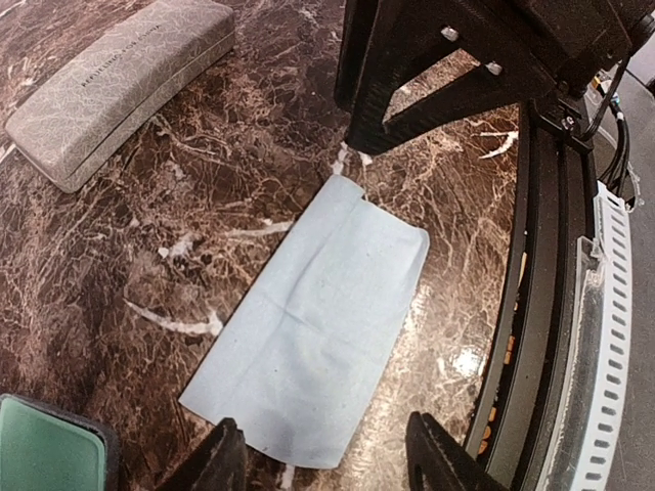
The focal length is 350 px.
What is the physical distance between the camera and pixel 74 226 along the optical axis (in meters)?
0.161

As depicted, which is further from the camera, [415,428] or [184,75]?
[184,75]

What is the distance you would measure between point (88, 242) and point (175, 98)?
10.7cm

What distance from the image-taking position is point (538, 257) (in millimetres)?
192

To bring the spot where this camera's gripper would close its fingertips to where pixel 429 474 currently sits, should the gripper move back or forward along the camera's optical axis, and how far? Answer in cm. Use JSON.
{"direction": "back", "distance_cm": 1.9}

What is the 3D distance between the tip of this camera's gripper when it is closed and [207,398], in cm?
7.1

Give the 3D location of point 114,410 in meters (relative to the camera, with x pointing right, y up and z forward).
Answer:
(-0.094, -0.076, 0.131)

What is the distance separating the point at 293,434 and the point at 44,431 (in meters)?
0.114

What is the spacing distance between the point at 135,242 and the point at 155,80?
95mm

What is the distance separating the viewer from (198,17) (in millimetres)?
188

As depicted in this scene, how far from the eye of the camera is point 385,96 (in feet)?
0.363

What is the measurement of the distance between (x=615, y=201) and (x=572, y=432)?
0.202 meters

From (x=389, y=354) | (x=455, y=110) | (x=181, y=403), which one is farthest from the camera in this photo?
(x=389, y=354)

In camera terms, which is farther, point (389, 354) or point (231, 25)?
point (231, 25)

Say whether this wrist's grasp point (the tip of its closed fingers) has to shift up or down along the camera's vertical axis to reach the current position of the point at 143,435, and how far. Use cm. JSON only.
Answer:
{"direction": "down", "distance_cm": 3.1}

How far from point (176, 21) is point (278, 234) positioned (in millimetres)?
159

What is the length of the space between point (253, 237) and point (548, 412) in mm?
191

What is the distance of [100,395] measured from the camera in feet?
0.434

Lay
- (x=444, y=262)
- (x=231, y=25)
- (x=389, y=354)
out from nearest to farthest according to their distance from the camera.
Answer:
(x=389, y=354) < (x=444, y=262) < (x=231, y=25)

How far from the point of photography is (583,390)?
15.9 cm

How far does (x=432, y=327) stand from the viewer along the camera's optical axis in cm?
16.7

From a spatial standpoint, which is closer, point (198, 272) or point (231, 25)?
point (198, 272)

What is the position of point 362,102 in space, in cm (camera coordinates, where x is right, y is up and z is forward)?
(1.5, 5.0, 11.5)

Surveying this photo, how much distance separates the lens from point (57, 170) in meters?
0.143

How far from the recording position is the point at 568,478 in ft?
0.450

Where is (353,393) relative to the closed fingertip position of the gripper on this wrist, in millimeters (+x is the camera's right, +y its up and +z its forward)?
(13, -13, 58)

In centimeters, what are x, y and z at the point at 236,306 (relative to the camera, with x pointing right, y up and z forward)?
(-3.8, -2.8, 15.9)
